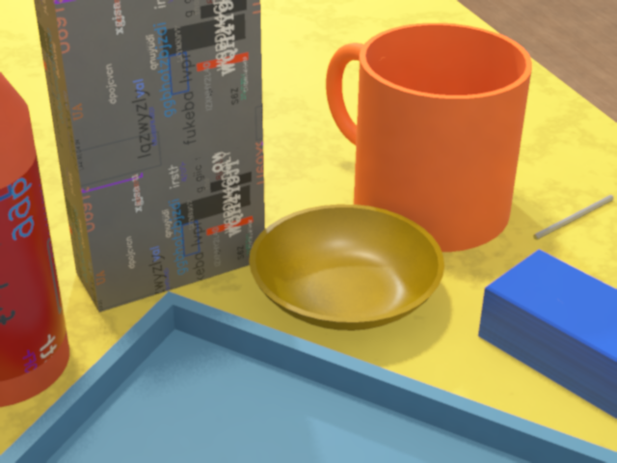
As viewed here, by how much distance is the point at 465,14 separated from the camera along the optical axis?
795 mm

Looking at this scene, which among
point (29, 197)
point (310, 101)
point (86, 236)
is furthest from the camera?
point (310, 101)

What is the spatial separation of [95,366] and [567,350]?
0.21 m

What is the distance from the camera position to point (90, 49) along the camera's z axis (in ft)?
1.39

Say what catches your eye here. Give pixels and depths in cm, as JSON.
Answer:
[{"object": "bowl", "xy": [346, 266], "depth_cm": 52.5}]

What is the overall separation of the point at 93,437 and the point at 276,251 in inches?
5.50

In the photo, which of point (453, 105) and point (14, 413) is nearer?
point (14, 413)

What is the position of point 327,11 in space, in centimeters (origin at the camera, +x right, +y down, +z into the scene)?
(1.5, -17.2, 79.9)

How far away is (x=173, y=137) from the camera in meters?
0.47

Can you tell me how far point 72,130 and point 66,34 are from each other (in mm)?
44

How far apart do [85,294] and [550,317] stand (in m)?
0.23

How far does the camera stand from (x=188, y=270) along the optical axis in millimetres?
512

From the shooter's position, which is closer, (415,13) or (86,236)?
(86,236)

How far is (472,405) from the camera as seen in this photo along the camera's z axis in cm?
42.5

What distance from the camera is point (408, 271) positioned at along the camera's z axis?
1.693 feet

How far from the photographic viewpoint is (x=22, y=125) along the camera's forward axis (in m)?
0.39

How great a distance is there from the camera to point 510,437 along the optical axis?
418 mm

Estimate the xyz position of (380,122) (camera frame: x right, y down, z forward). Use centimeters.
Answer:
(3.6, -5.5, 51.5)
